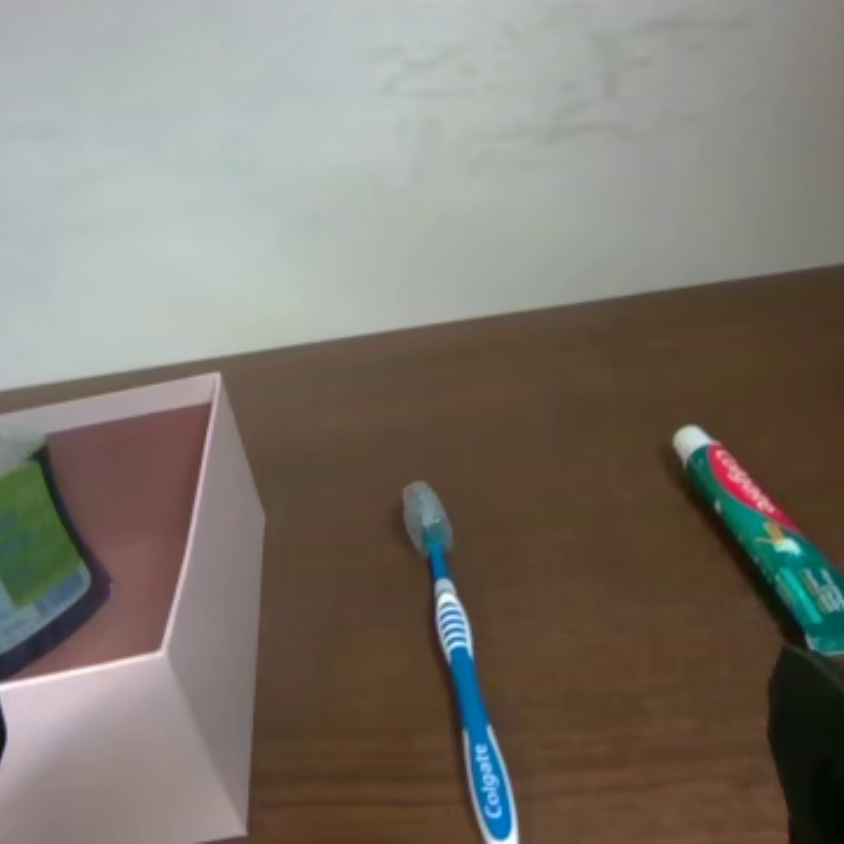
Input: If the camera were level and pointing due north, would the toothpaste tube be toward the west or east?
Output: east
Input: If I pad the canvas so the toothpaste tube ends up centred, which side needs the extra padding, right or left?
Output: right
